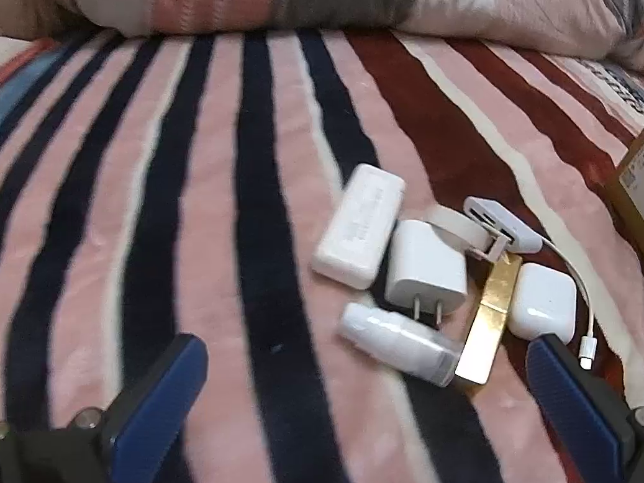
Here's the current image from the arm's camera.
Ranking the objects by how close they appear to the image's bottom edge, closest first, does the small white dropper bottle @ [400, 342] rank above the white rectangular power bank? yes
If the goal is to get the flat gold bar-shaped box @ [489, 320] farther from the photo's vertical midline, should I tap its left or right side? left
